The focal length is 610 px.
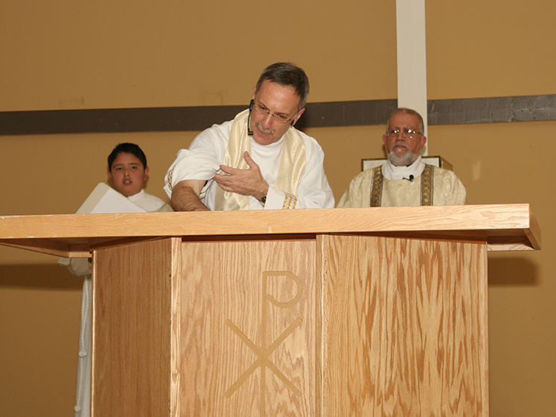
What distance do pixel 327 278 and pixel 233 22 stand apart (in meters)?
4.70

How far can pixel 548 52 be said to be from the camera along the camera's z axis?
5.27 meters

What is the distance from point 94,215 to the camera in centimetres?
155

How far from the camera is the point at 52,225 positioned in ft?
5.14

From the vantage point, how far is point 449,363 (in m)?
1.58

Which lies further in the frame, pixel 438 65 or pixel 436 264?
pixel 438 65

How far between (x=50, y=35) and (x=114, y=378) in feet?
16.6

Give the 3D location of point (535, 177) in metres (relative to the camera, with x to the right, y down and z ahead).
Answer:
(2.20, -0.27, 5.23)

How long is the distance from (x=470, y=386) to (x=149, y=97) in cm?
475

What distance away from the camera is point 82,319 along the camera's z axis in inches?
159

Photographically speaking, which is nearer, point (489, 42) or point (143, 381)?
point (143, 381)

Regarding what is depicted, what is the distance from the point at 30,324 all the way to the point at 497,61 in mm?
4868

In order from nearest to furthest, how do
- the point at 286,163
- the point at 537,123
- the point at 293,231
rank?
the point at 293,231 < the point at 286,163 < the point at 537,123

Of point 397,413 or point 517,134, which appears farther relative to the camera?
point 517,134

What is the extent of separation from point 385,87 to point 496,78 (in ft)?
3.12

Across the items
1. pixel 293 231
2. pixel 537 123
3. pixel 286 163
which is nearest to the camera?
pixel 293 231

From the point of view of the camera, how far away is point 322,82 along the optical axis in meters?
5.53

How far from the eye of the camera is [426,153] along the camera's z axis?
5.27 meters

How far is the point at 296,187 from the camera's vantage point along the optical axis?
2935mm

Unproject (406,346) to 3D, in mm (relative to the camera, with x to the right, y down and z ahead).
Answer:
(321, 345, 1528)

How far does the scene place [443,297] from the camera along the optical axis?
5.25ft

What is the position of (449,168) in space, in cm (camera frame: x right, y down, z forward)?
(143, -33, 507)

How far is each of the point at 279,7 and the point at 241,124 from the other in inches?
122
